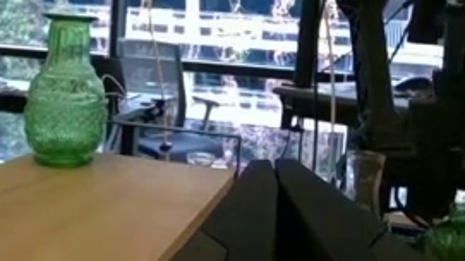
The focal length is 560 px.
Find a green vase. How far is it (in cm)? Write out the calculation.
Position in the image: (66, 98)
Opposite edges: (30, 91), (103, 91)
Apparent span = 103 - 30 = 73 px
True span ≈ 6.4 cm
Depth = focal length · true span / apparent span = 560 · 6.4 / 73 = 49.1 cm
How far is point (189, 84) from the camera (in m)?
3.284
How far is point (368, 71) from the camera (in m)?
0.749
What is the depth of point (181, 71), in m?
3.178
